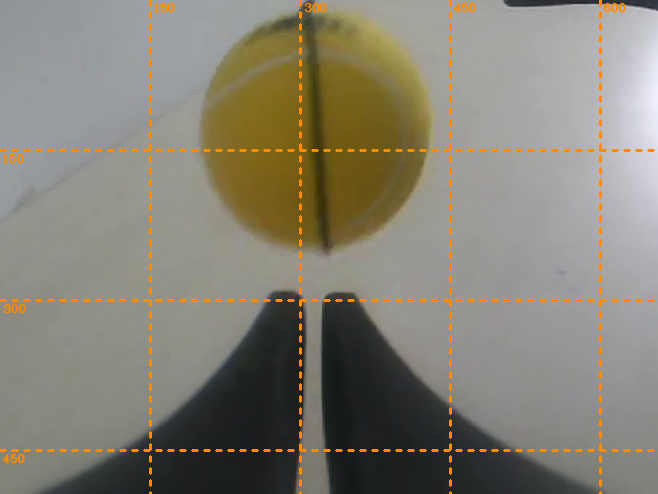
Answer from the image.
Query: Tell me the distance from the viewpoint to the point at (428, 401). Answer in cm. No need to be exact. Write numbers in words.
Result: Eight centimetres
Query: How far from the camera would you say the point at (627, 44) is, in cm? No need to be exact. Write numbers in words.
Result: Sixty-one centimetres
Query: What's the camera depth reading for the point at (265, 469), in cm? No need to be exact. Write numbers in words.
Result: Six centimetres
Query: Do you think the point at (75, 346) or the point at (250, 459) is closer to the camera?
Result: The point at (250, 459)
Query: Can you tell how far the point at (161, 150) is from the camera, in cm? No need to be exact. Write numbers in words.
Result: Fifty-five centimetres
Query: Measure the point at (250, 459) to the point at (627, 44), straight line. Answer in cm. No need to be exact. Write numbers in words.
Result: Sixty-five centimetres
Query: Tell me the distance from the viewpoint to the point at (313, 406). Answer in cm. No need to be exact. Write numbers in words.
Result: Ten centimetres
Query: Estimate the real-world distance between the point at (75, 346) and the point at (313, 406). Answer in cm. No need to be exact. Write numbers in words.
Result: Thirty-two centimetres
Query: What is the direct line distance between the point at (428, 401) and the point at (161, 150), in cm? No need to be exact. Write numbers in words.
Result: Fifty centimetres
